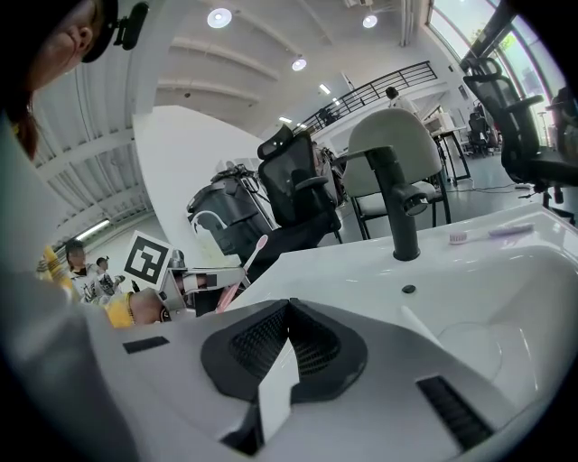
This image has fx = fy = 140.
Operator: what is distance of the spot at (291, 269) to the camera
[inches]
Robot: 13.7 in from the camera.
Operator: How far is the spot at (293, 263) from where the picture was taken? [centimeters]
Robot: I'd estimate 37.3 cm.
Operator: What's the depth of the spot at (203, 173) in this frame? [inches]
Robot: That's 70.1 in.
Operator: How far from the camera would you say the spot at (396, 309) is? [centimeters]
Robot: 12.9 cm.
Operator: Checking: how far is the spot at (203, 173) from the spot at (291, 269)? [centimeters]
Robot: Close to 218.0 cm.
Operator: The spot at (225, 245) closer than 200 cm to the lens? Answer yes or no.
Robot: yes
